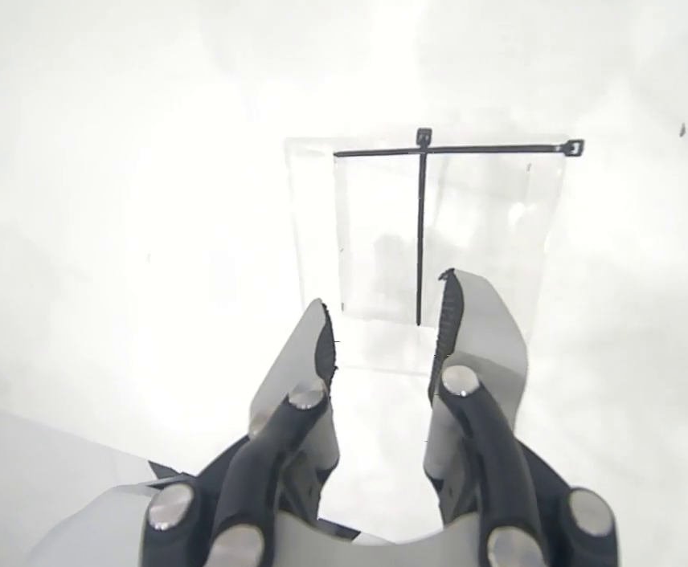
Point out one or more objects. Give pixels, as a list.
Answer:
- clear acrylic stand (512, 242)

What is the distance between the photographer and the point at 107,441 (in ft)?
1.000

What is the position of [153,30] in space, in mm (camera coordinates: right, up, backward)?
(-79, 108, -174)

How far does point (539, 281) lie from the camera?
0.154m

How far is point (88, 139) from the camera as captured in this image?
0.206 m

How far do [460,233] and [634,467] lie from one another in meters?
0.160

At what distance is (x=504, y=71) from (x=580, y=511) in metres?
0.143

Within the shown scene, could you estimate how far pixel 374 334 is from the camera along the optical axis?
0.629 feet

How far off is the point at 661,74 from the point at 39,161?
291mm

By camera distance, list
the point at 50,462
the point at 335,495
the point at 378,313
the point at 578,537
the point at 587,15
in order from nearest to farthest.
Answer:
the point at 578,537 → the point at 587,15 → the point at 378,313 → the point at 335,495 → the point at 50,462

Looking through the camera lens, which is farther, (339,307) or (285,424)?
(339,307)

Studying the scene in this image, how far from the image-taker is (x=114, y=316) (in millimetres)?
249

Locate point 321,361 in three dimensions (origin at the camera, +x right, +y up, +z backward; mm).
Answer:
(-4, -19, -88)

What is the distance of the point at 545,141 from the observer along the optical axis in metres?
0.136

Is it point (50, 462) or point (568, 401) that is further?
point (50, 462)

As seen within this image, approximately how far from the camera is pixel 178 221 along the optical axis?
0.679ft

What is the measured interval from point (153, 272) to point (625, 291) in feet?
0.805

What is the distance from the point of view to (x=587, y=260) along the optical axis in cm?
14.4
